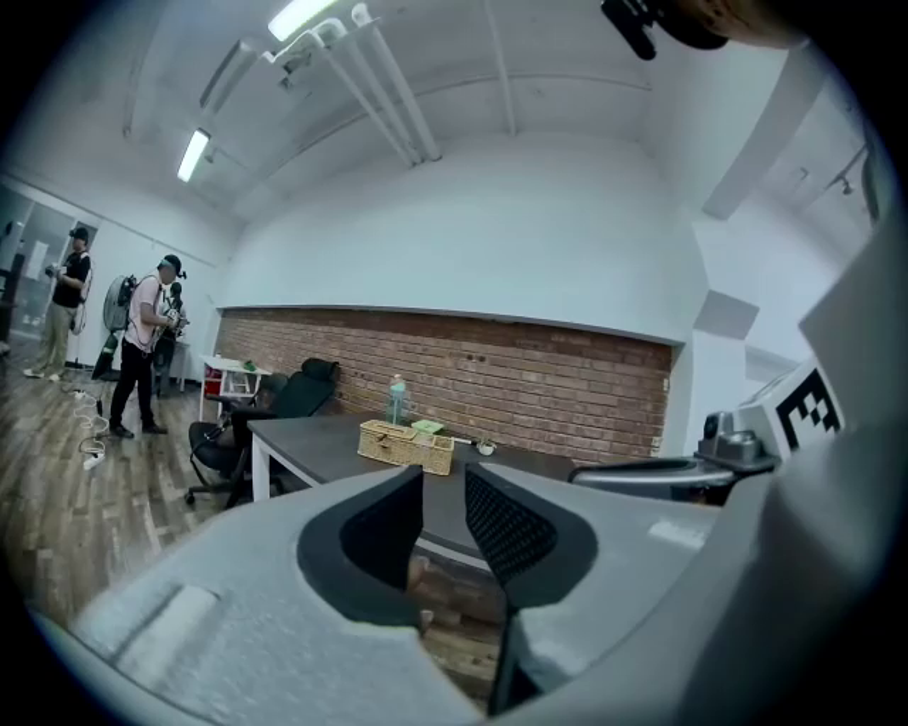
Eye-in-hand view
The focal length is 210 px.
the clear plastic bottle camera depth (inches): 43.3
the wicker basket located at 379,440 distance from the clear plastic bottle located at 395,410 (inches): 18.1
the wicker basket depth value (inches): 25.4
